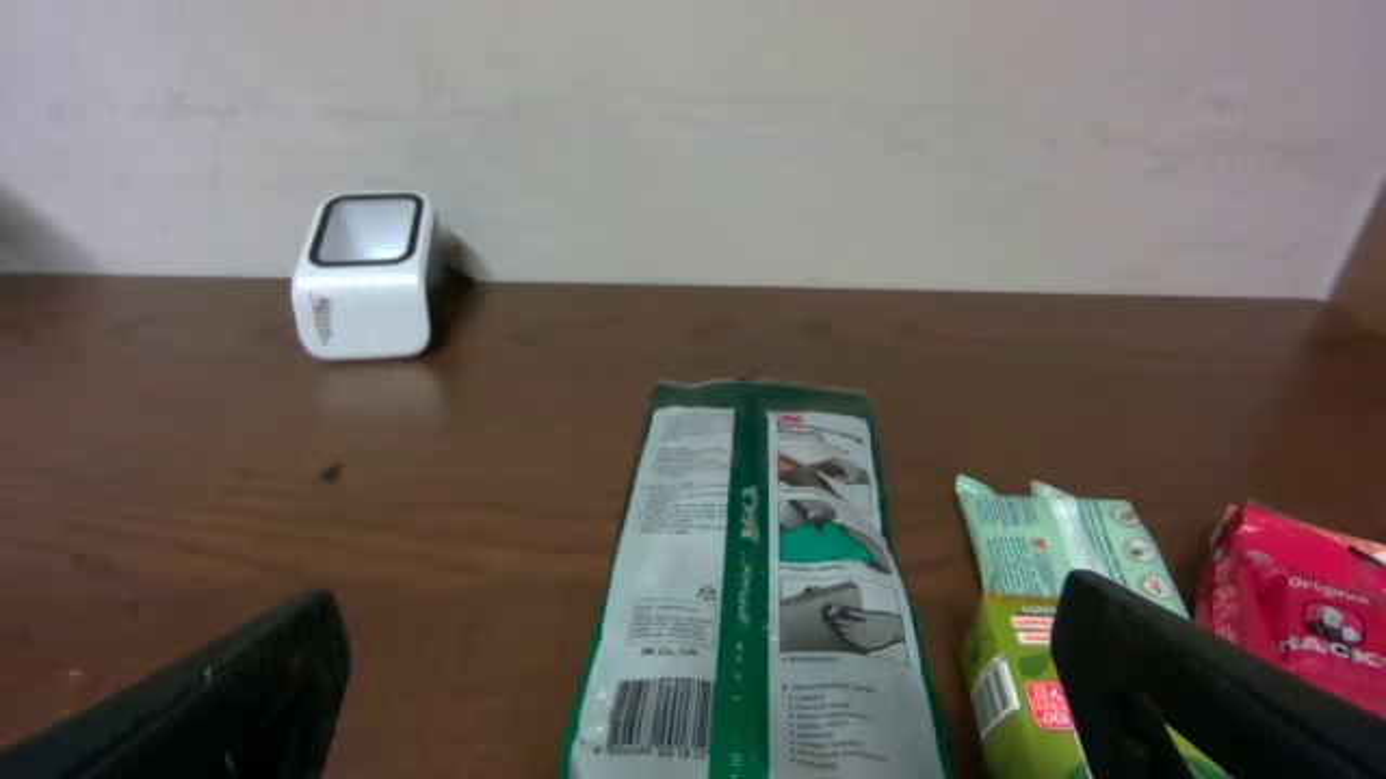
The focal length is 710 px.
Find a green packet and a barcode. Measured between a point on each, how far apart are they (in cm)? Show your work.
Green packet: pixel (1047, 533), depth ≈ 31.9 cm
Barcode: pixel (661, 710), depth ≈ 25.2 cm
Offset in the image plane ≈ 18.1 cm
Depth offset = 31.9 - 25.2 = 6.7 cm
Total distance = √(offset in the image plane² + depth offset²) = √(18.1² + 6.7²) = 19.3 cm
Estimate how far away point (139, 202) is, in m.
0.593
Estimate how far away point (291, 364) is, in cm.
49.2
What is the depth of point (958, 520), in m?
0.365
